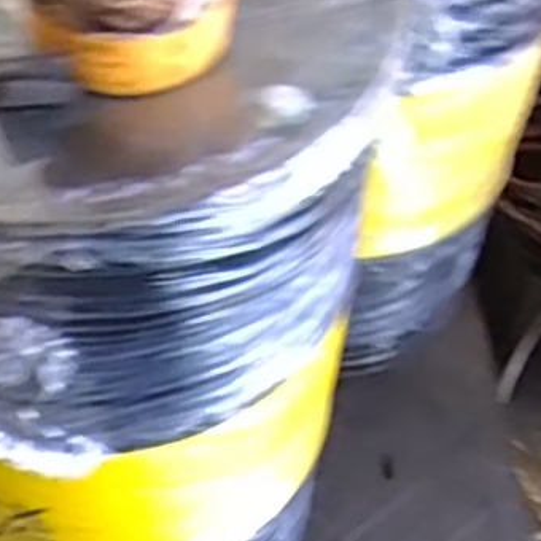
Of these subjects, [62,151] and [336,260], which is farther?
[336,260]

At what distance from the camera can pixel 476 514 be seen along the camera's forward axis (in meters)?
1.45

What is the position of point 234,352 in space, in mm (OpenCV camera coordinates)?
(-31, 70, 856)

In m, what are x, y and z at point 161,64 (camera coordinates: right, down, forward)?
(-0.081, -0.150, 0.757)

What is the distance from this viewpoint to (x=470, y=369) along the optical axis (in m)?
1.63

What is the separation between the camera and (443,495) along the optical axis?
1.45m

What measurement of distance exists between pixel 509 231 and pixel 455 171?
387 millimetres

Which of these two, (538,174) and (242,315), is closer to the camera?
(242,315)

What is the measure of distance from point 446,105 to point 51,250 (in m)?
0.73

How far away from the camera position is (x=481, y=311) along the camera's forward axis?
1820mm

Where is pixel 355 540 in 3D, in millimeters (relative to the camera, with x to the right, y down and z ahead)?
(117, 368, 1359)

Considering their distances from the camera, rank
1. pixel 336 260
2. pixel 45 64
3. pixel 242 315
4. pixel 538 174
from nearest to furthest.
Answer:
pixel 45 64, pixel 242 315, pixel 336 260, pixel 538 174

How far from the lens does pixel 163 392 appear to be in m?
0.86

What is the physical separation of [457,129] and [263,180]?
2.268 feet

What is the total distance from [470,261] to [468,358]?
15.5 centimetres

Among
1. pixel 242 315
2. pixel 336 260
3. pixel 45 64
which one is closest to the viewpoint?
pixel 45 64

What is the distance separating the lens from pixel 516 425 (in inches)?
66.01

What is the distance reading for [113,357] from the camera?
2.652 feet

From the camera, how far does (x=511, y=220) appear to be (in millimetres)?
1749

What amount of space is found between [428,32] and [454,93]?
1.291 feet

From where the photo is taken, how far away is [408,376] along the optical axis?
5.200 feet

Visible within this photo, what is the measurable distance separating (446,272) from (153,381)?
2.646 feet
